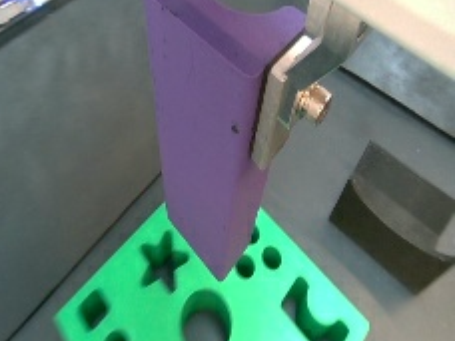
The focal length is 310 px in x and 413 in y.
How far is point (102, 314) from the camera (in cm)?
36.2
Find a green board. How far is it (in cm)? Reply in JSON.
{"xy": [286, 338], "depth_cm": 30.9}
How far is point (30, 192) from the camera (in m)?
0.364
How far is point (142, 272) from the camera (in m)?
0.342
